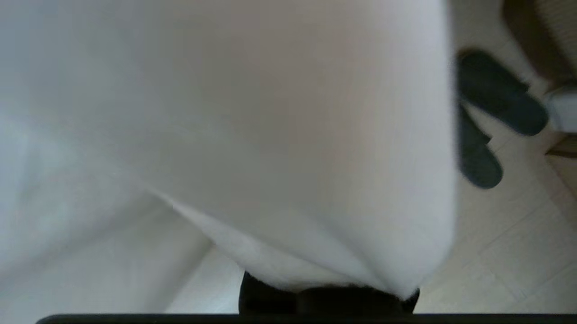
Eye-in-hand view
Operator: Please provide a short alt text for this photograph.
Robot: White cloth held above a tiled floor, with dark slippers nearby
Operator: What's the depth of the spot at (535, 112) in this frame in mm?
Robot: 685 millimeters
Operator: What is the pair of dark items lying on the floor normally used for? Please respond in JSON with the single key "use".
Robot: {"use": "wearing on the feet"}
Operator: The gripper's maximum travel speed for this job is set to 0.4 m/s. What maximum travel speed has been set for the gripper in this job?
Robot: The maximum travel speed is set to 0.4 m/s.
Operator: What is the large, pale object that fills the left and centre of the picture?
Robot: White fabric
